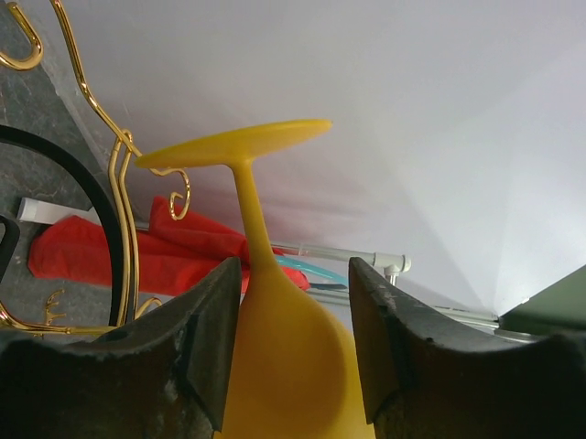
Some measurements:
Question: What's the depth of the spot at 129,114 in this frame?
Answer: 20.6 in.

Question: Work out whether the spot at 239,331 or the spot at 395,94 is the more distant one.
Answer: The spot at 395,94.

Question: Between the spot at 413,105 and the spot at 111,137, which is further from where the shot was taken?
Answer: The spot at 111,137.

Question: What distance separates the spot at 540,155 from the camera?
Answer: 19.5 in.

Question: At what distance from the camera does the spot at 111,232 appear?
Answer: 8.6 in.

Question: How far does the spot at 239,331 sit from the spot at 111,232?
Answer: 5.1 in.

